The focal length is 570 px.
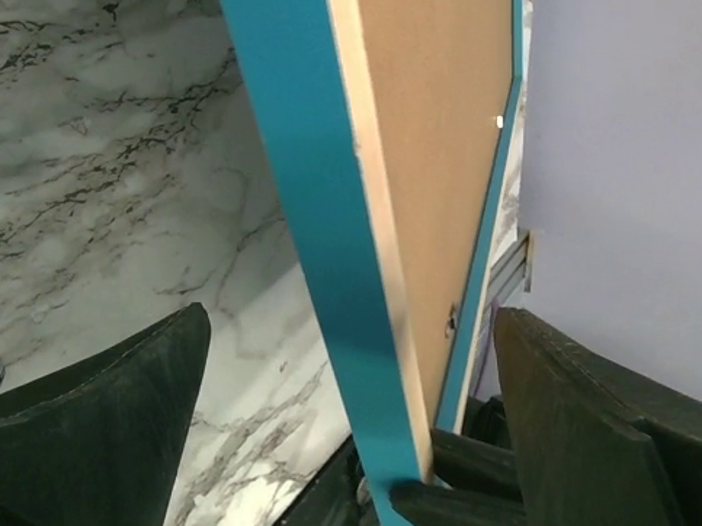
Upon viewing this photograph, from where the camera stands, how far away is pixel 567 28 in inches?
22.32

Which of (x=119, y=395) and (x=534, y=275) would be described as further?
(x=534, y=275)

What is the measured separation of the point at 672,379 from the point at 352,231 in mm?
722

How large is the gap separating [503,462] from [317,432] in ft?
0.730

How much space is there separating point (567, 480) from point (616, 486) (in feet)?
0.064

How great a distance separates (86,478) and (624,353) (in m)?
0.749

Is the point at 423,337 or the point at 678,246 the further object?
the point at 678,246

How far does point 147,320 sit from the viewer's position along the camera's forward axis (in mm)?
250

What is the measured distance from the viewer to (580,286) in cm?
70.8

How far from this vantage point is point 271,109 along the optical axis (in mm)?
108

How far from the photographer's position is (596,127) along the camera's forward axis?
1.969 ft

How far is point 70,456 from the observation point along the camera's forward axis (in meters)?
0.082

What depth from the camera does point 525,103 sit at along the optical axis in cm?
62.5

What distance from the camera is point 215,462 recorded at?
1.020ft

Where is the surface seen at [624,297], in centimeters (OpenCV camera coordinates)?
(33.5, 4.2, 68.1)

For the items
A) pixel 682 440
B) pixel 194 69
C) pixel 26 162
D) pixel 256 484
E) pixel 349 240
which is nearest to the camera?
pixel 682 440

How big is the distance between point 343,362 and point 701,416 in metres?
0.093

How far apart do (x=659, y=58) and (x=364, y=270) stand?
21.46 inches

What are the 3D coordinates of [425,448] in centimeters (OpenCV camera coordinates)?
(2.4, 5.9, 18.2)

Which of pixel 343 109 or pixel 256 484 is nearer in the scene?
pixel 343 109

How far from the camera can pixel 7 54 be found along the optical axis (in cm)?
18.0

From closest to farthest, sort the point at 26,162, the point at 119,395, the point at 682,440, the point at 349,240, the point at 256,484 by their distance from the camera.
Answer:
the point at 682,440 → the point at 119,395 → the point at 349,240 → the point at 26,162 → the point at 256,484

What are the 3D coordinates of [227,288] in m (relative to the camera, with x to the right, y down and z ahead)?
(-0.061, 0.012, 0.287)
